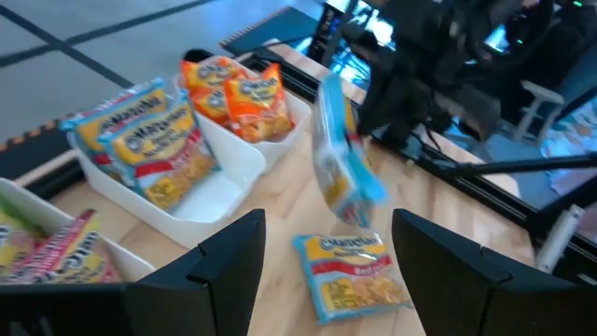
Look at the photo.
**Can you tell how far the point at (508, 155) is from the camera?**
252.5 cm.

**Give the depth of the point at (457, 23) relative to the camera.**
23.4 cm.

**is the point at (414, 219) behind the point at (71, 196) depth-wise
True or false?**
False.

**How far away from the viewer does the point at (337, 139) sit?**
25.5 cm.

**As seen in the photo, which lies farther from the camera: the point at (201, 295) or the point at (401, 205)?**
The point at (401, 205).

**Tell me how far it is between the point at (337, 139) and the point at (71, 196).**
33.6 cm.

**How far is the point at (457, 23) from the point at (401, 205)?**
39.3 cm.

